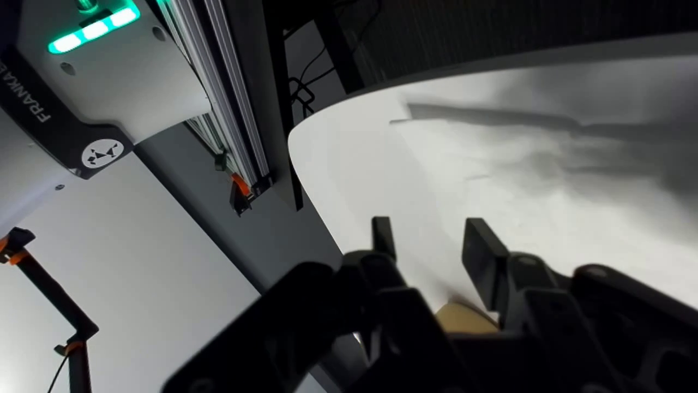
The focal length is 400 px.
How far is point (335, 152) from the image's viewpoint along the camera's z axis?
33.7cm

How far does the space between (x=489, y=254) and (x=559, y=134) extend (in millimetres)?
54

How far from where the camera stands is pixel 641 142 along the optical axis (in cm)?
12.8

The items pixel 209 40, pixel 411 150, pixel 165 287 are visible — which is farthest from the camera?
pixel 165 287

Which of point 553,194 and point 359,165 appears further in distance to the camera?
point 359,165

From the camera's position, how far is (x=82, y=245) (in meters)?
1.735

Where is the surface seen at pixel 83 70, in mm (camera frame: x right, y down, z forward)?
(-230, -110, 344)

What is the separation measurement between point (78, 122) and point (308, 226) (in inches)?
71.83

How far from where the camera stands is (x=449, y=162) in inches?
8.58

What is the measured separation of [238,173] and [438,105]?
508 millimetres

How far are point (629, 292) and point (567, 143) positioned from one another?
62 millimetres

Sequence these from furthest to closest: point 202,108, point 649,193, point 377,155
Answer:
point 202,108
point 377,155
point 649,193

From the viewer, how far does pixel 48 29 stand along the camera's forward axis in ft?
1.042

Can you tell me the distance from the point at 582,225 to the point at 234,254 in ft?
6.809

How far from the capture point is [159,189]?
190.6 centimetres

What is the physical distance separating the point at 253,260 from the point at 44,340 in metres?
0.913

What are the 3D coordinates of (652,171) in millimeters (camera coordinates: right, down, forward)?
(99, -9, 132)

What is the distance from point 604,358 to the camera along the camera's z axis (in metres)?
0.078

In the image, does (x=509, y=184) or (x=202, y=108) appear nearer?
(x=509, y=184)

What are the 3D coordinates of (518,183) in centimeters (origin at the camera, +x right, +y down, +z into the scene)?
(7.7, -0.7, 18.6)

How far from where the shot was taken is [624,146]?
0.436ft

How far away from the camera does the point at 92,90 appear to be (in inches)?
14.03

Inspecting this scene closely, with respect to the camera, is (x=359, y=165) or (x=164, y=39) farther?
(x=164, y=39)
